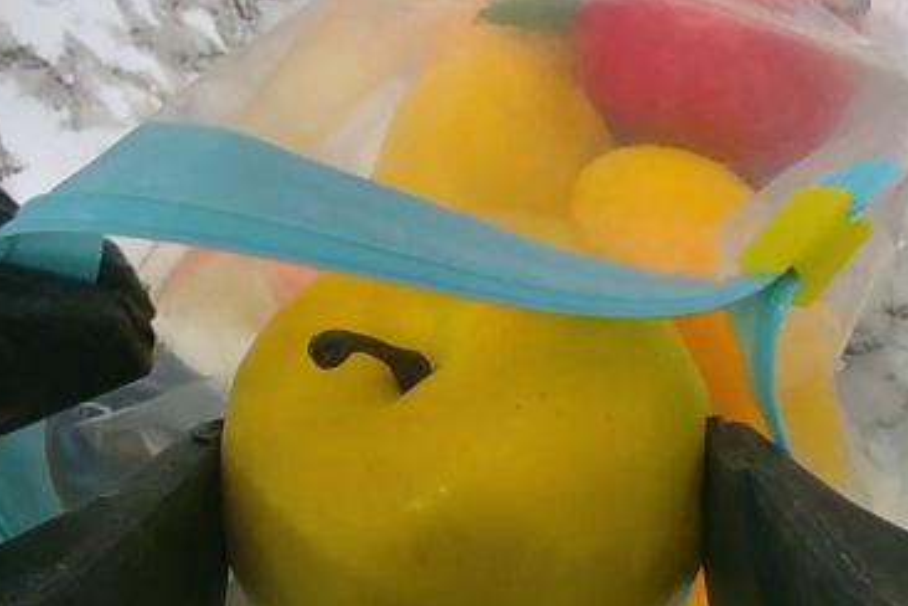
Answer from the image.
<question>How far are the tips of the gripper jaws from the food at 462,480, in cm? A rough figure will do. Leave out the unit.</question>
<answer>3</answer>
